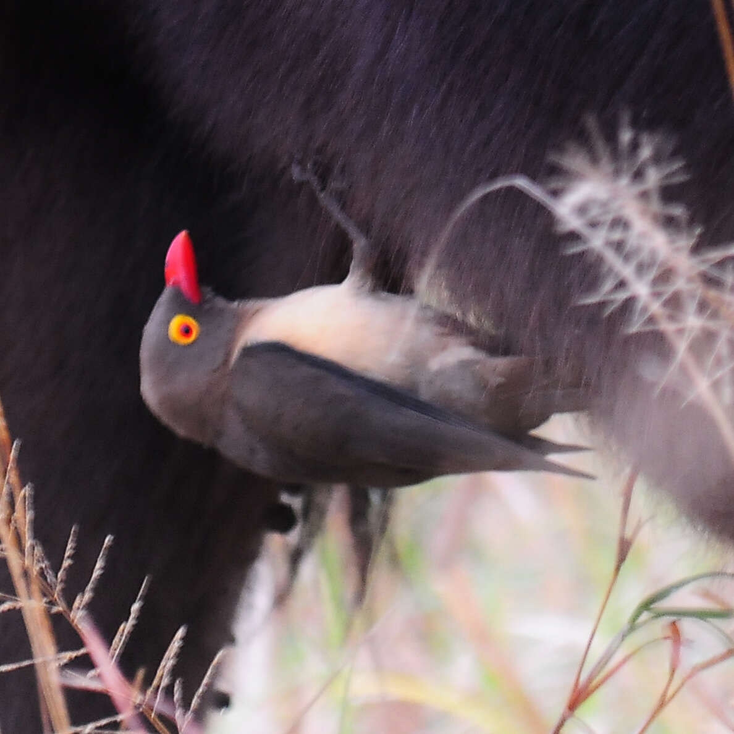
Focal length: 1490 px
> Depth to the bird at <330, 385>, please. Use a full sentence.
The depth of the bird at <330, 385> is 48.2 cm.
> What distance is there between the point at <346, 51> and the bird at <330, 385>? Use a full sentence.
Between the point at <346, 51> and the bird at <330, 385>, the distance is 10.5 cm.
> Estimate the depth separation of the point at <169, 198> relative to the point at <346, 51>. Use a full sentence.
The offset in depth of the point at <169, 198> relative to the point at <346, 51> is 7.8 cm.
> Has the point at <392, 438> got more than 20 cm of space between it and the camera? Reply YES or NO.
YES
> Quick one: depth of the point at <335, 526>? Use a full sentence.
The camera is separated from the point at <335, 526> by 66.0 cm.
